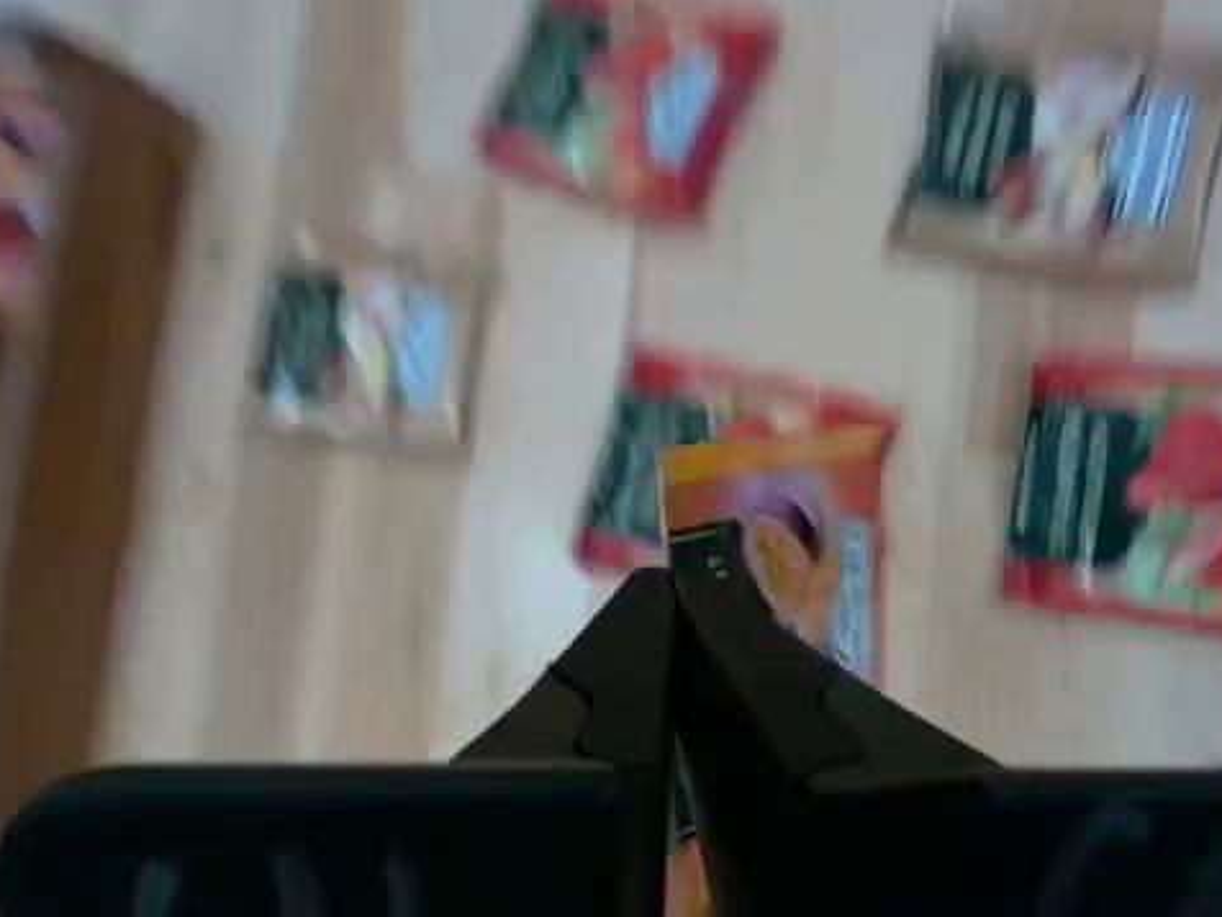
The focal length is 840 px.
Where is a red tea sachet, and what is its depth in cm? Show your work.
Location: (1195, 463)
Edge pixels: (1175, 624), (1213, 367)
Size in pixels = sqrt((1213 - 1175)^2 + (624 - 367)^2) = 260 px
True size: about 6.4 cm
Distance from the camera = focal length * true size / size in pixels = 840 * 6.4 / 260 = 20.7 cm
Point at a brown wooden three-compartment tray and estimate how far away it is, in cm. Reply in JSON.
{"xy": [8, 278], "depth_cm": 25.6}
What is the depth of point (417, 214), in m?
0.266
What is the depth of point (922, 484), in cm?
21.9
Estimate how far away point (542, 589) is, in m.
0.243
